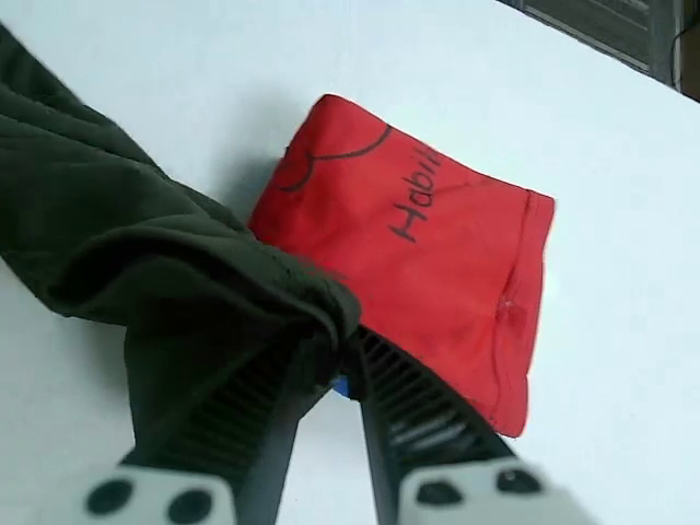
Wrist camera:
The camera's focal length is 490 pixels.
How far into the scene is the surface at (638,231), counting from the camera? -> around 40.1 centimeters
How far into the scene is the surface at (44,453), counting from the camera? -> around 24.0 centimeters
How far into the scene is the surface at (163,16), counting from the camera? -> around 30.0 centimeters
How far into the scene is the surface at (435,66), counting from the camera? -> around 36.4 centimeters
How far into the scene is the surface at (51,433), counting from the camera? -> around 24.3 centimeters
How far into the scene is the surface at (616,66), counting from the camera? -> around 43.1 centimeters
